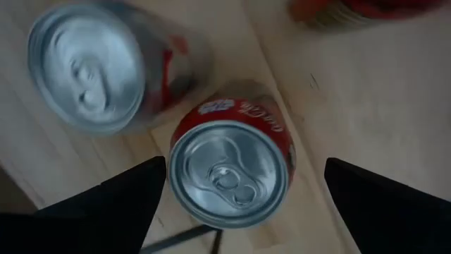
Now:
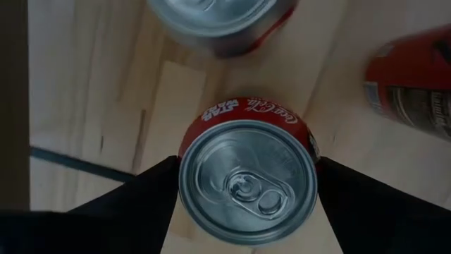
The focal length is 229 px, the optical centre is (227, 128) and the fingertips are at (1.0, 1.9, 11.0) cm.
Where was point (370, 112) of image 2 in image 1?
[326, 36]
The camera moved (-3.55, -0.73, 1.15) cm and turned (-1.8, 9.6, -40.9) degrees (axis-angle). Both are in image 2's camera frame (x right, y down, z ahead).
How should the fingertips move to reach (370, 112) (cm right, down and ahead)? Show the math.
Match in image 1: (326, 36)
Lens distortion: small
Corrected for the turn = (326, 36) rotated by (1.8, -9.6, 40.9) degrees = (322, 105)
Disparity in x = 322 - 370 = -48 px
Pixels from centre = 322 - 227 = 95 px
Depth = (focal length * move right - pixels from centre * move ahead) / disparity = (229 * (-3.55) - 95 * 1.15) / (-48) = (-812.95 - 109.25) / (-48) = -922.2 / (-48) = 19.2 cm
Right of the camera = (x - centre x) * depth / focal length = (370 - 227) * 19.2 / 229 = 12.0 cm
Down from the camera = (y - centre y) * depth / focal length = (112 - 128) * 19.2 / 229 = -1.3 cm
Offset = (right, down, depth) - fingertips = (12.0, -1.3, 19.2) - (1.0, 1.9, 11.0) = (11.0, -3.2, 8.2) cm
Would the fingertips close on that exact spot? no
